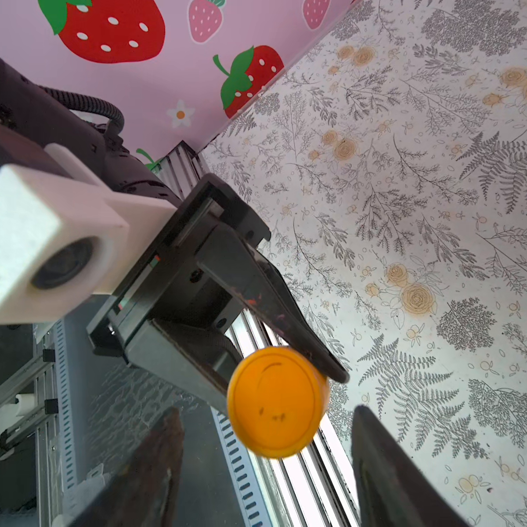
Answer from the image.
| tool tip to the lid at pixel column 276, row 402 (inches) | 0.3 |
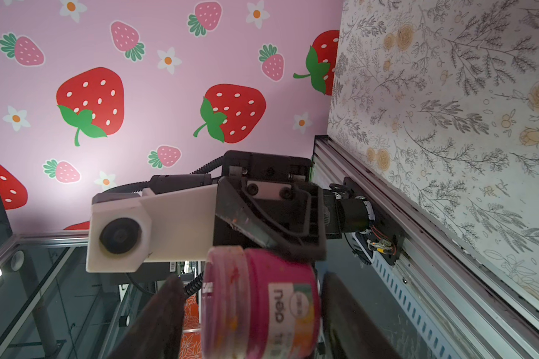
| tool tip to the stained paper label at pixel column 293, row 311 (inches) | 0.7 |
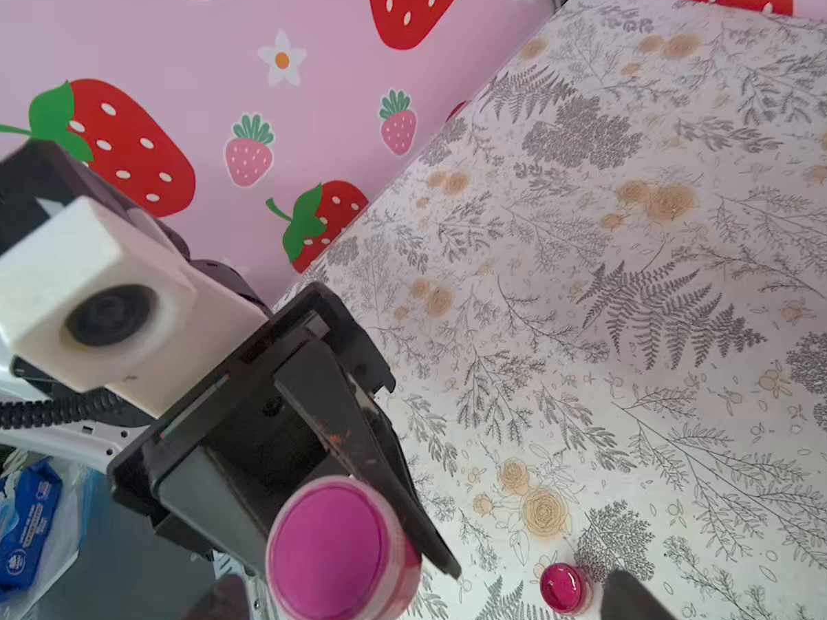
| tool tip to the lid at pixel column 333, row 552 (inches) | 1.1 |
